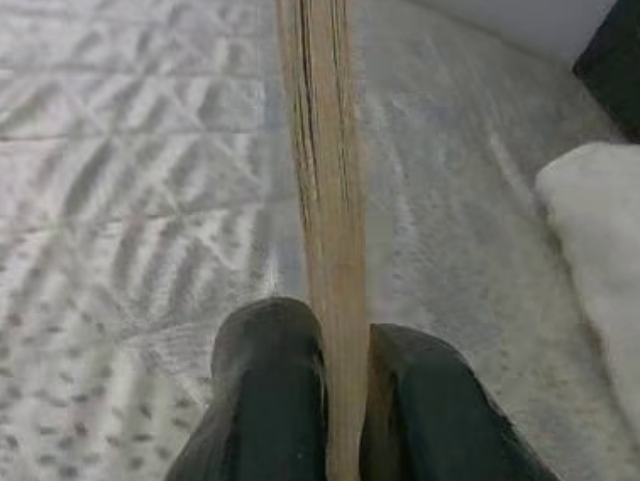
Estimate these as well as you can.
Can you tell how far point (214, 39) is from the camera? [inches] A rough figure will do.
The depth is 31 inches.
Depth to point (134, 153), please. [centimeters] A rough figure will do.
I'd say 54 centimeters.
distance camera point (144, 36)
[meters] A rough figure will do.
That's 0.72 meters.
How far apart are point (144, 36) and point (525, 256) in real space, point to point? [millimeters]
Roughly 456 millimeters.
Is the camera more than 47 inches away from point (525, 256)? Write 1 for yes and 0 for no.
0
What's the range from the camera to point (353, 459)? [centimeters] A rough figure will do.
Roughly 8 centimeters.
